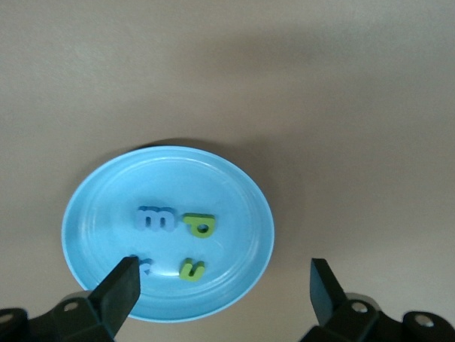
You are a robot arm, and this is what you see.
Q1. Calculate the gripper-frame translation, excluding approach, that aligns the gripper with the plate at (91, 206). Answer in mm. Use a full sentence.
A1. The planar move that aligns the end effector with the plate is 133 mm to the left and 13 mm up.

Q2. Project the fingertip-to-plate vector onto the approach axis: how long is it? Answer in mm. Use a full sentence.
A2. Counting only the direction the gripper points, the plate is ahead of the jaw tips by 111 mm.

